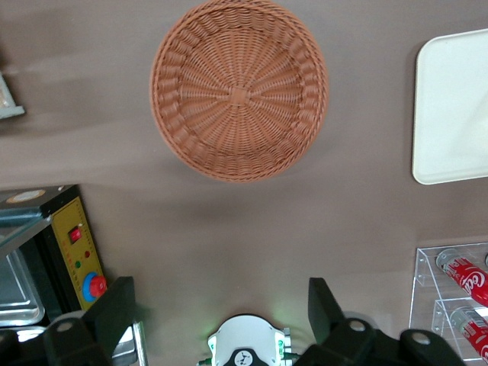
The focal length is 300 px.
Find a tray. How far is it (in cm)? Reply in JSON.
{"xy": [457, 107], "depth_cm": 53.7}
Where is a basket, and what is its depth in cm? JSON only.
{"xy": [240, 89], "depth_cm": 51.9}
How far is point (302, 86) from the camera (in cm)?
51.1
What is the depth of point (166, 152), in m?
0.574
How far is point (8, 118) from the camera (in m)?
0.555
